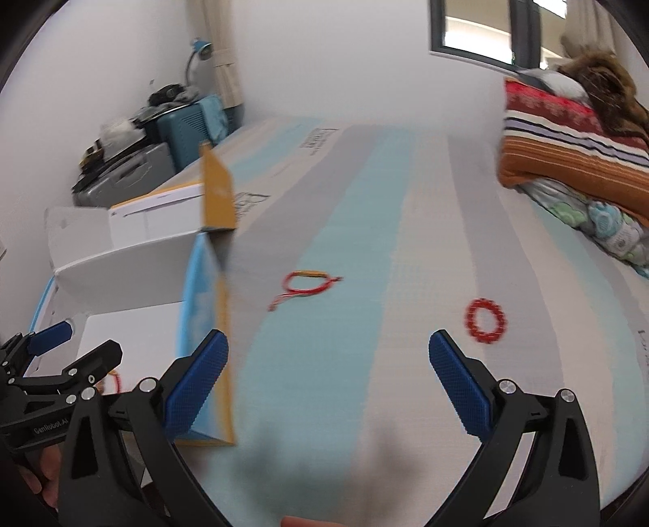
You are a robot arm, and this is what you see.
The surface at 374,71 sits 34.1 in from the camera.
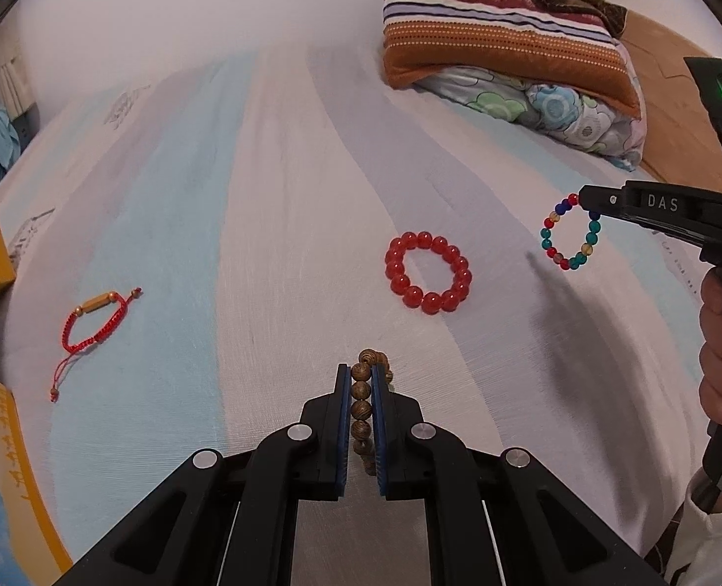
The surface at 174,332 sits 6.9 in from the camera.
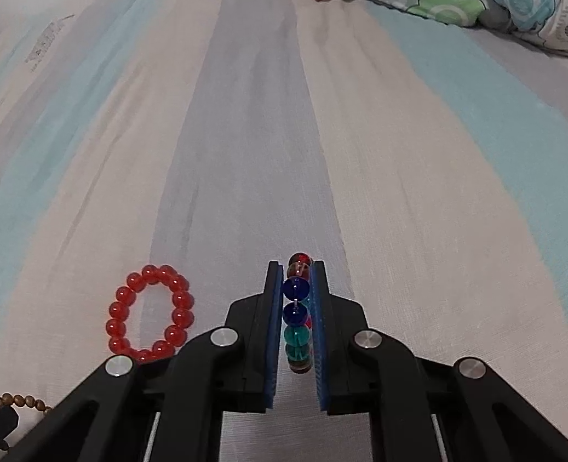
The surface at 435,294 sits 8.1 in from the camera.
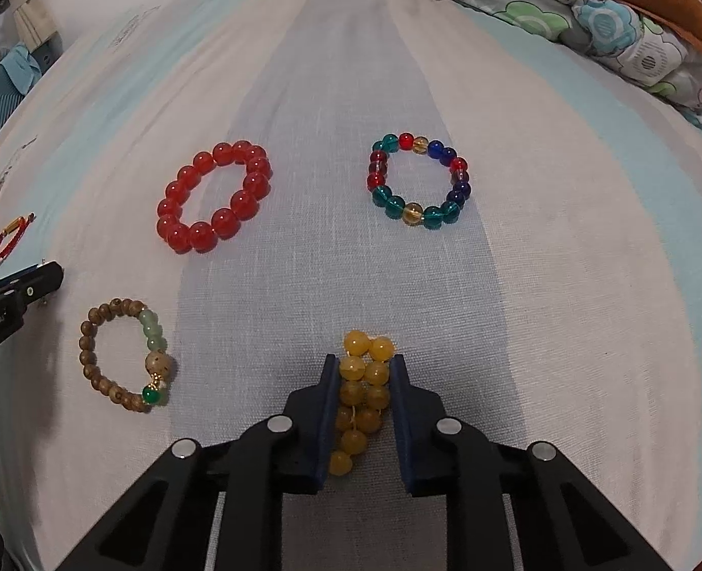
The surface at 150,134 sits 8.0 in from the camera.
